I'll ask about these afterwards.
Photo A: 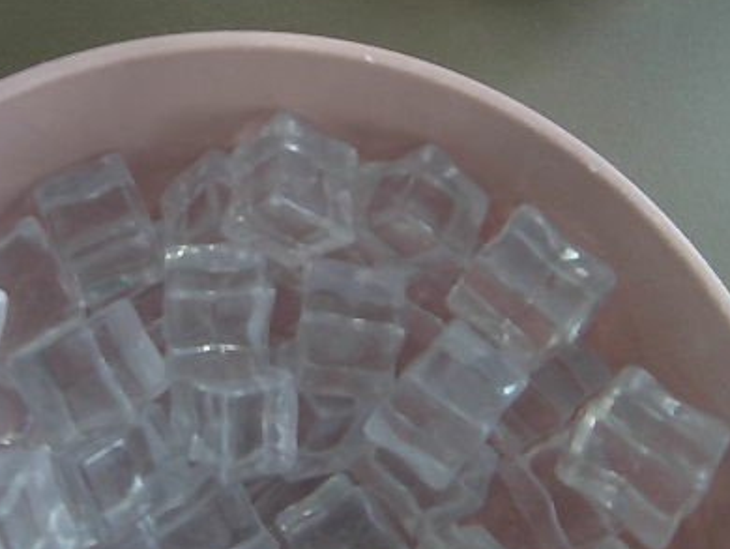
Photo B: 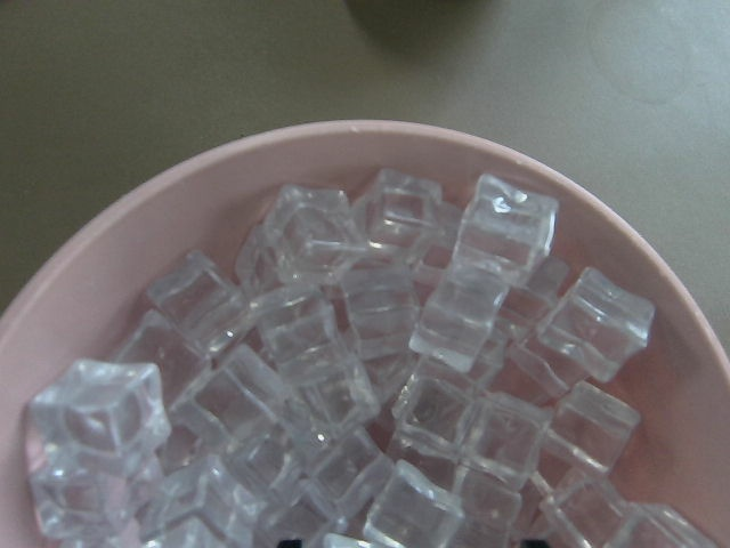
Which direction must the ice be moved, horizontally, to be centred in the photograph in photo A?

left

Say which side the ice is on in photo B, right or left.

left

